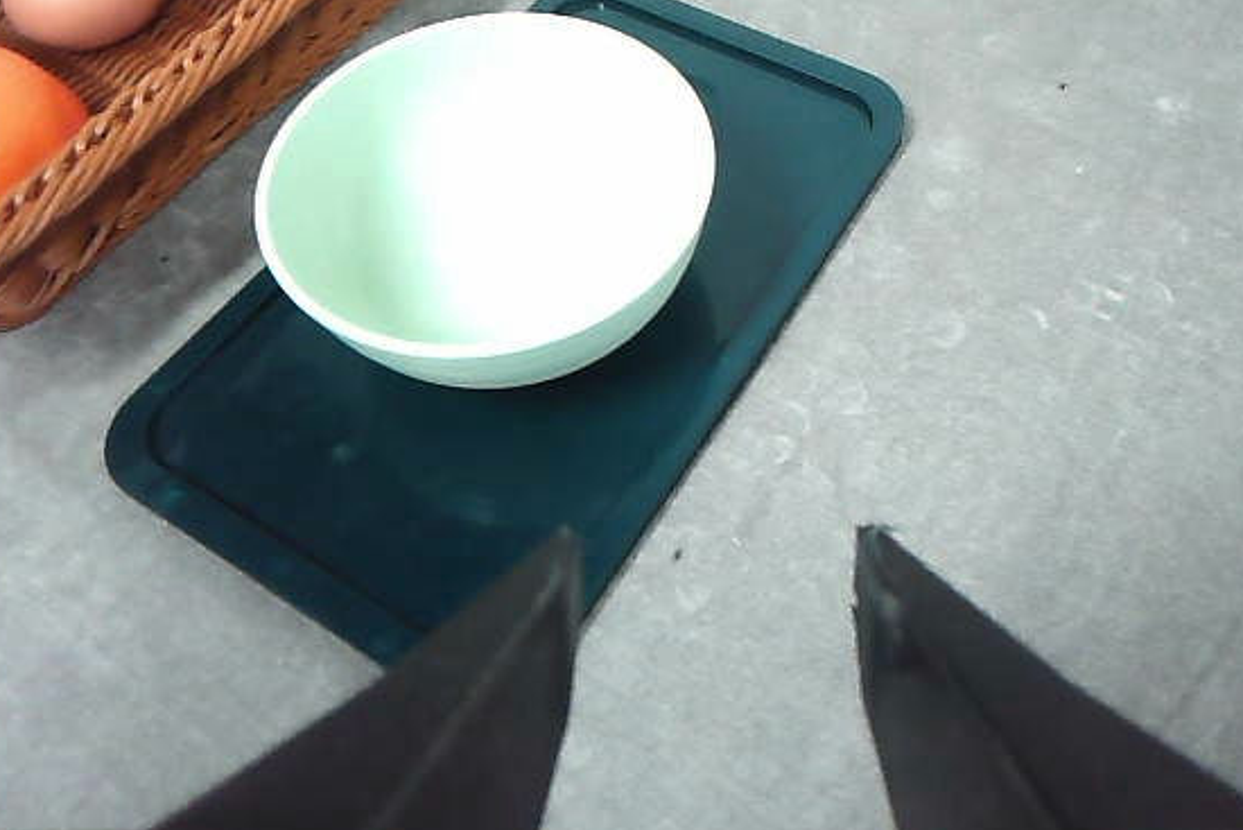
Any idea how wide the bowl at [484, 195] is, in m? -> Roughly 0.126 m
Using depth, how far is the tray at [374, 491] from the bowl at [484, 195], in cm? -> Roughly 10.6 cm
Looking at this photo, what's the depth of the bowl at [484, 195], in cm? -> Roughly 35.0 cm
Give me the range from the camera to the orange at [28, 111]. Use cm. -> Roughly 32.7 cm
